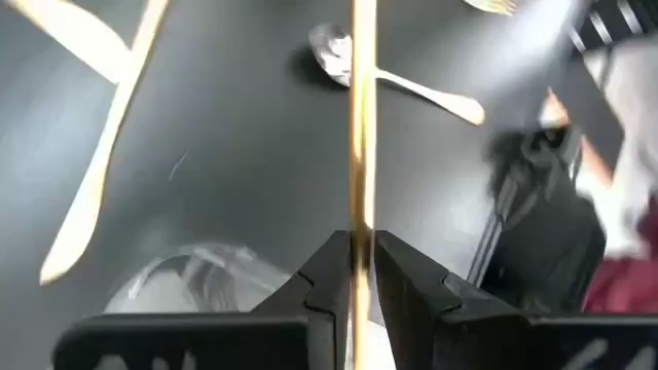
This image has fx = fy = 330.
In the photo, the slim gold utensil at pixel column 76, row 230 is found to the left of the gripper.
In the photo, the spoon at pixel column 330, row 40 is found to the left of the gripper.
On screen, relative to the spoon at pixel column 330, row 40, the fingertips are lower.
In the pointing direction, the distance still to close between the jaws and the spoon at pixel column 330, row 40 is 0.18 m.
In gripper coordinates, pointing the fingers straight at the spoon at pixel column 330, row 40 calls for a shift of 0.01 m to the left and 0.07 m up.
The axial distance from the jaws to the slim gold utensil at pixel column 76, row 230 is 0.06 m.
